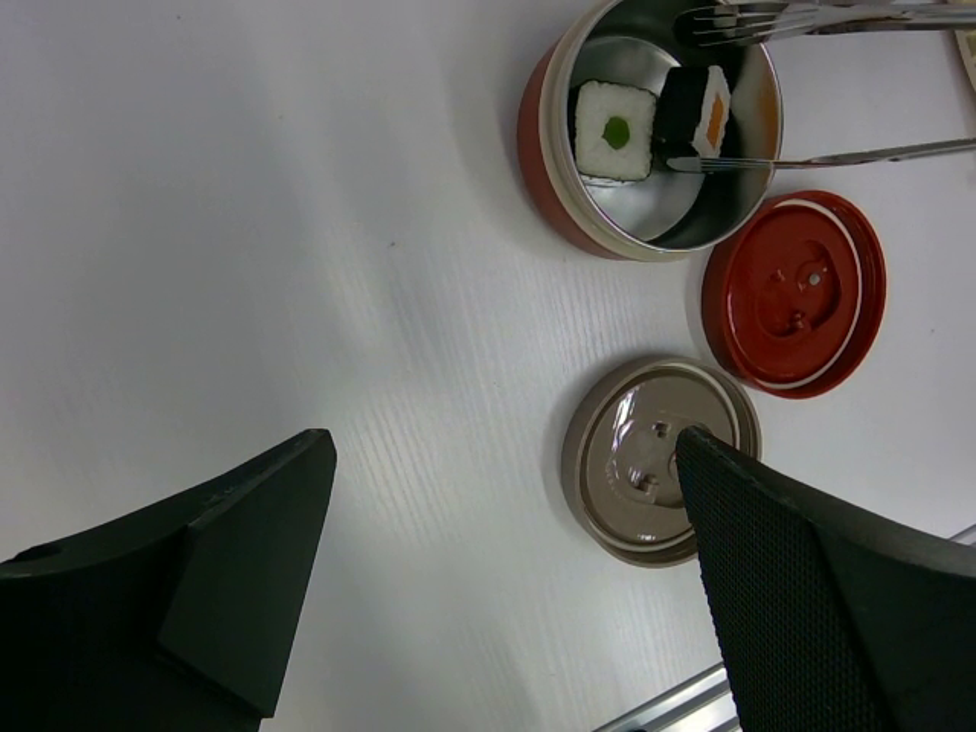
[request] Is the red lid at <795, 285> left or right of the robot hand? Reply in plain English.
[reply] The side of the gripper that the red lid at <795, 285> is on is the right.
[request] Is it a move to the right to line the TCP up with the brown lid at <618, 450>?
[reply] Yep.
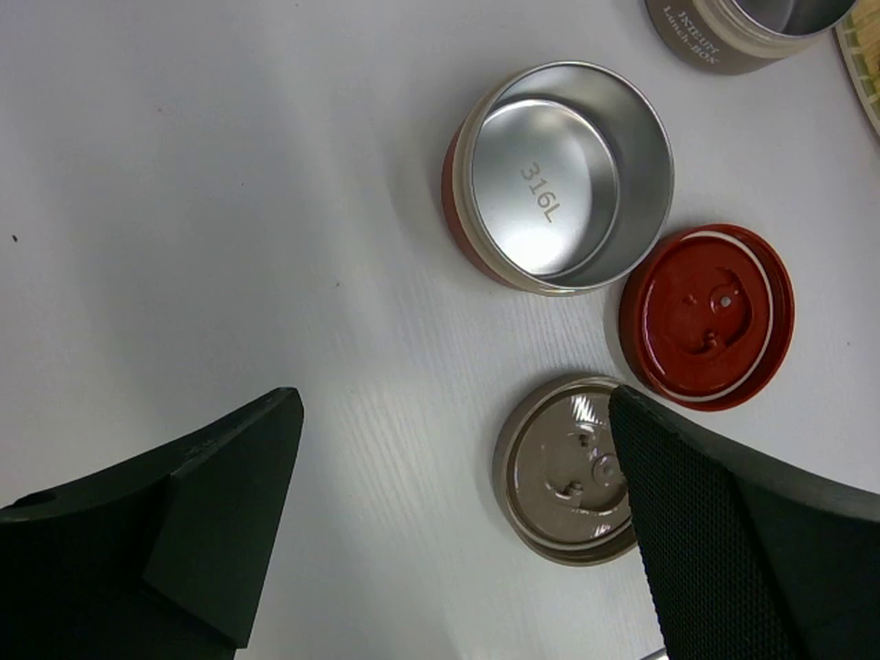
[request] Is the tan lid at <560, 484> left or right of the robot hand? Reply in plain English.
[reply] The side of the gripper that the tan lid at <560, 484> is on is the right.
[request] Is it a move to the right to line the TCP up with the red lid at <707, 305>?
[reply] Yep.
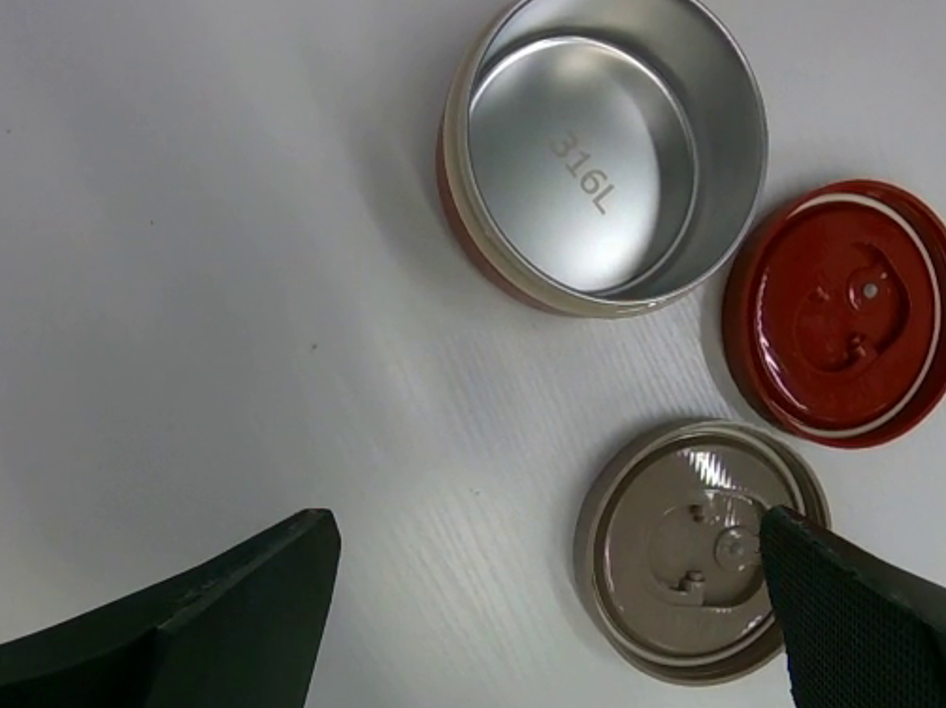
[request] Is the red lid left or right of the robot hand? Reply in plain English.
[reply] The side of the gripper that the red lid is on is the right.
